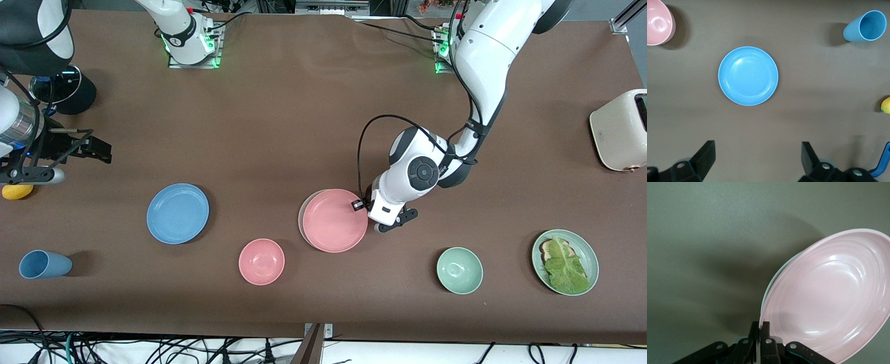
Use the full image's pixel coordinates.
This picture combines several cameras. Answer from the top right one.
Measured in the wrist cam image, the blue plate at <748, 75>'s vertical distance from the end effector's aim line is 73 mm up.
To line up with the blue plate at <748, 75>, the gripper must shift left.
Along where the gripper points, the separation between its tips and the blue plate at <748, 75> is 353 mm.
